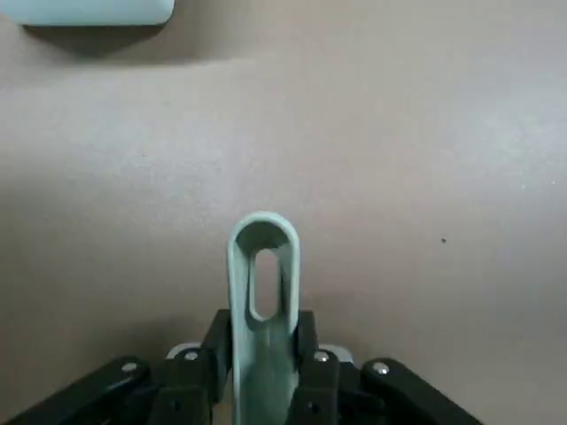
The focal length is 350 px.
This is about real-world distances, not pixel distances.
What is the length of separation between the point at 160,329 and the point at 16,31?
278mm

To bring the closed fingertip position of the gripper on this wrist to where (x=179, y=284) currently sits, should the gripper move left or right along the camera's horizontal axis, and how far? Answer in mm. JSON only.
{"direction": "left", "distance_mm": 66}

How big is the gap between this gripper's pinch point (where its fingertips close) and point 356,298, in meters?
0.101

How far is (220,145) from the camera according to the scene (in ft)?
0.866

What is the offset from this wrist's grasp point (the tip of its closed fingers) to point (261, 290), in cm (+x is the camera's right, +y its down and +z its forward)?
(-0.8, 0.0, 8.1)

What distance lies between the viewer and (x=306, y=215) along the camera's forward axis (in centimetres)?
25.1

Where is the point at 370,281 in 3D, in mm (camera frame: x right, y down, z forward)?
(60, 45, 241)

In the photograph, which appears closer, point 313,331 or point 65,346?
point 313,331

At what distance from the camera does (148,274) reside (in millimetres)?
243

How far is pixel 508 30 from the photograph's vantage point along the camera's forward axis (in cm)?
28.3

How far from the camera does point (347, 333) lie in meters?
0.233

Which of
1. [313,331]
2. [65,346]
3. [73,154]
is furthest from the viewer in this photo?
[73,154]

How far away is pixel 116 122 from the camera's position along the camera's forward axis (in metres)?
0.269

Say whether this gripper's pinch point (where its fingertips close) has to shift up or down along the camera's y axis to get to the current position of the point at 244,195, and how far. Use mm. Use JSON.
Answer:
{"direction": "up", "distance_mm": 67}

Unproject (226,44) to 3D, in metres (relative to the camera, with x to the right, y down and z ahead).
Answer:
(-0.049, -0.143, 0.283)

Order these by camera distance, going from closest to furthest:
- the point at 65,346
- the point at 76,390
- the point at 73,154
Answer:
the point at 76,390 → the point at 65,346 → the point at 73,154

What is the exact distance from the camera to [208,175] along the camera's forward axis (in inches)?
10.18

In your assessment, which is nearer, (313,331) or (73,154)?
(313,331)

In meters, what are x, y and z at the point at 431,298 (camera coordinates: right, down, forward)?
(0.101, 0.057, 0.238)

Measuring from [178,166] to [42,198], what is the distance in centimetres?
10.4

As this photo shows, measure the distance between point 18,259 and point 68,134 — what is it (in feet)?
0.332

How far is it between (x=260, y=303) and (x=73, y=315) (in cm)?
13.0

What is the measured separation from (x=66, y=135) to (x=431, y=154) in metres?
0.283

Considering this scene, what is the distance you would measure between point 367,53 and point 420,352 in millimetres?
232

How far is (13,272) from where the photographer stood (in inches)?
9.63

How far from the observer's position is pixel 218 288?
24.0 cm
